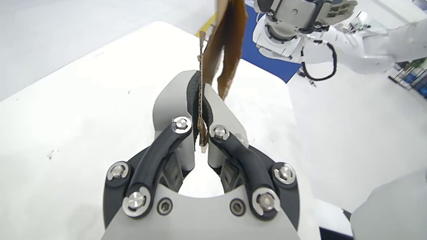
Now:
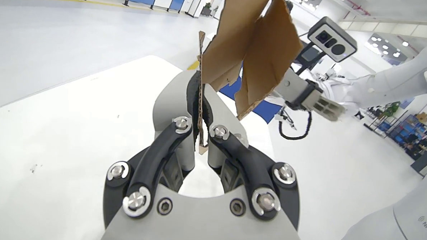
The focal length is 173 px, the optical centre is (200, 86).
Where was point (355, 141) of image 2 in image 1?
[378, 94]
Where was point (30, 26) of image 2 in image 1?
[34, 5]
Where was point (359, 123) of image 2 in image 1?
[383, 76]
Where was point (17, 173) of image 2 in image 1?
[34, 161]
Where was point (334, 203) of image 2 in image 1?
[352, 156]
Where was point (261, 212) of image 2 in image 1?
on the gripper
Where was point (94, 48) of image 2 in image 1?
[101, 20]
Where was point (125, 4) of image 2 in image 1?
out of view
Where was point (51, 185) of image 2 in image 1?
[69, 169]
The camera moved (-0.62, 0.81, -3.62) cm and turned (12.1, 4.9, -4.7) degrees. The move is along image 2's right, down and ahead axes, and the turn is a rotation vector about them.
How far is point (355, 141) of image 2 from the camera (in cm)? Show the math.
Match in image 1: (378, 94)
Lens distortion: too large to triangulate
Depth ≈ 381.5 cm
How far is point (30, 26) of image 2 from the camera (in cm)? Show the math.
Match in image 1: (34, 5)
Lens distortion: too large to triangulate
Depth ≈ 165.6 cm
